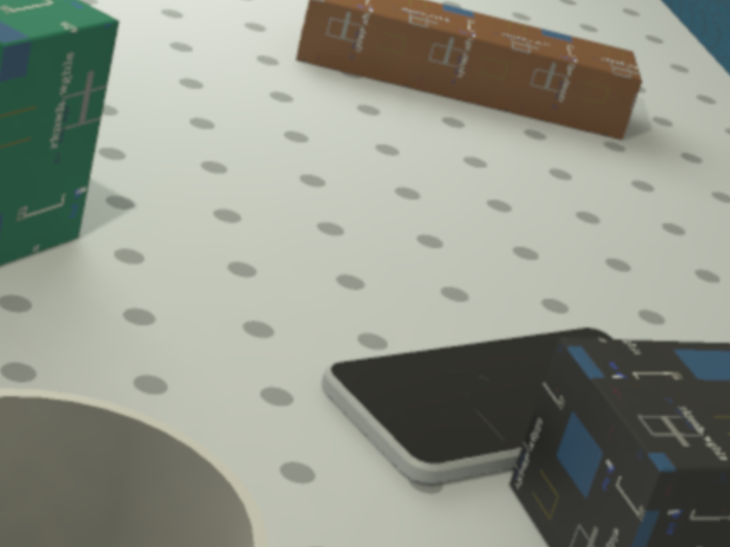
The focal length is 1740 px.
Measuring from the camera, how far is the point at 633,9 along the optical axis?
3.768 feet

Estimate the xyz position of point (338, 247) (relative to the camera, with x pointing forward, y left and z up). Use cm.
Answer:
(74.0, 1.1, 1.1)

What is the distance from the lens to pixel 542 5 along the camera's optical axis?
110.6 centimetres

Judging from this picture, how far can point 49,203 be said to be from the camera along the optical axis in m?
0.66

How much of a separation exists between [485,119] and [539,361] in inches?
10.21

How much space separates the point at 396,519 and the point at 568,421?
0.07 meters

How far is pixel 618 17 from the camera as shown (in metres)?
1.12

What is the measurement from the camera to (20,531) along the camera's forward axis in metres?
0.41

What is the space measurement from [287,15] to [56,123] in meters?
0.35

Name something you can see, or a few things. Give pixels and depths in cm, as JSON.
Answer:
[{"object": "box", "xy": [722, 482], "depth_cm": 53.3}]

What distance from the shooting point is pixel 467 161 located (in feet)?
2.80

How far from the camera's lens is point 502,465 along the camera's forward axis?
0.61 meters

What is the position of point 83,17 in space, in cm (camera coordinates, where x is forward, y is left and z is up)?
(64.0, 10.3, 9.4)

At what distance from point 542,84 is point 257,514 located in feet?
1.88

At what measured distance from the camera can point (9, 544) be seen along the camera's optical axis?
41.4cm
